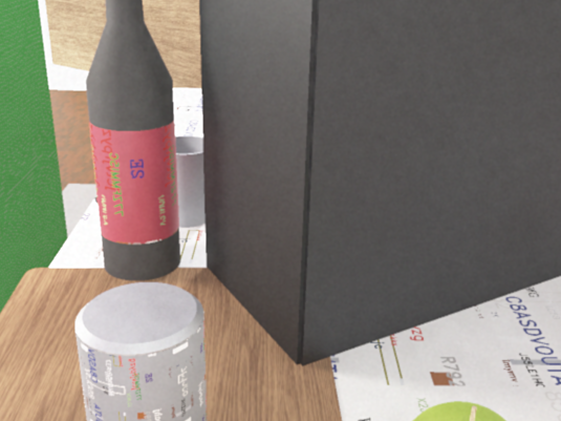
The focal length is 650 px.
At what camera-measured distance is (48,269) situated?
652 mm

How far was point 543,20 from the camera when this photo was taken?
1.667 ft

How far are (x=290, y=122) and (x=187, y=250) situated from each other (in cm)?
28.2

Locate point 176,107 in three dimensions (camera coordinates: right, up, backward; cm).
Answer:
(-19.0, 18.9, -120.5)

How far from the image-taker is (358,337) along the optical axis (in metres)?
0.539

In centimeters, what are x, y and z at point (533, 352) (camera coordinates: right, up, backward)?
(21.5, -12.0, -54.2)

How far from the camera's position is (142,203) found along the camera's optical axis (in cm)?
60.3

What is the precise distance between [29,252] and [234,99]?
4.571 feet

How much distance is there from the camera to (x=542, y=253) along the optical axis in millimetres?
628

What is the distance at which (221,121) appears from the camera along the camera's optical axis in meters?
0.563

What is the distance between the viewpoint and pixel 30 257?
1768mm

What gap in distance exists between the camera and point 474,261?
57.9cm

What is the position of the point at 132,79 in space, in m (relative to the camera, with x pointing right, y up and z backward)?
(-0.125, 0.111, -0.560)

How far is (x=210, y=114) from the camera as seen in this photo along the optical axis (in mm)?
582
